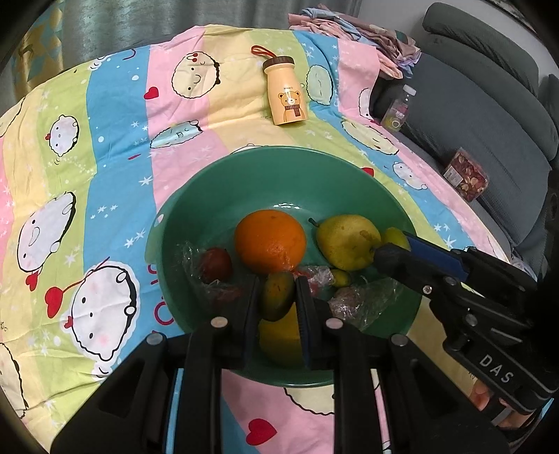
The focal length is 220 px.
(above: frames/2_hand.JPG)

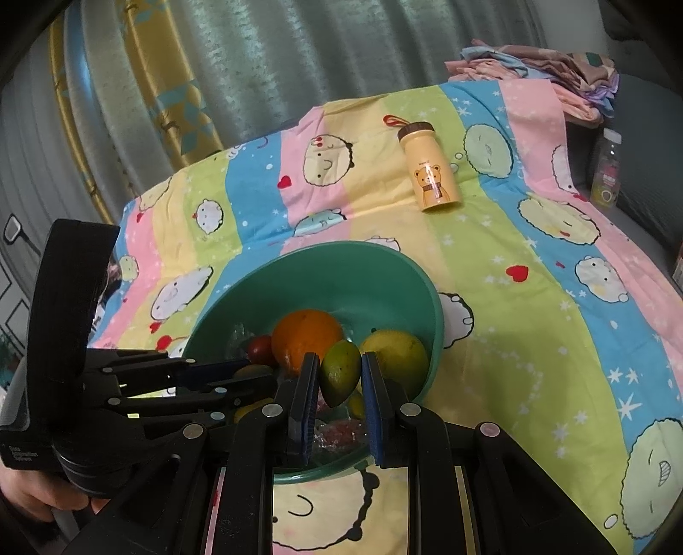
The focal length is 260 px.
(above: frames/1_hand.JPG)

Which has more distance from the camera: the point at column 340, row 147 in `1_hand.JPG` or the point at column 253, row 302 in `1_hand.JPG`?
the point at column 340, row 147 in `1_hand.JPG`
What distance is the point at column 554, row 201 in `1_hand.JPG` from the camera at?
0.334 m
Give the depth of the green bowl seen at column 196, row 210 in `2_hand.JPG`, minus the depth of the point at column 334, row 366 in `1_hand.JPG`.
0.060 m
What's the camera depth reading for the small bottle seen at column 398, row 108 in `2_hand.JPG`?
0.484 m
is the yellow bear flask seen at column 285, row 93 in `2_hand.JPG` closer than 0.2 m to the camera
no
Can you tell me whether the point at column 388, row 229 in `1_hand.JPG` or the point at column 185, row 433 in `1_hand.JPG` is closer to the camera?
the point at column 185, row 433 in `1_hand.JPG`
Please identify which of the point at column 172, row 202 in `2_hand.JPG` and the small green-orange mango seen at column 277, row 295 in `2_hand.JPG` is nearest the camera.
the small green-orange mango seen at column 277, row 295 in `2_hand.JPG`
